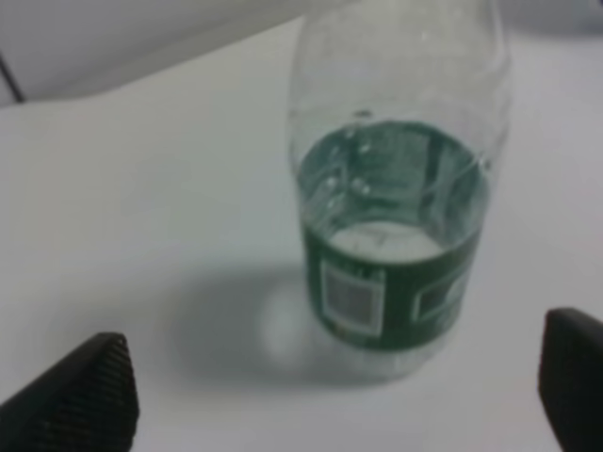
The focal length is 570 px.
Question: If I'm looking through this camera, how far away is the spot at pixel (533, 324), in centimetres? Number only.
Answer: 29.1

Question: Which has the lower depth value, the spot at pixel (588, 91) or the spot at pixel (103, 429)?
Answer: spot at pixel (103, 429)

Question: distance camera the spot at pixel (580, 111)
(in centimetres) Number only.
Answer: 39.4

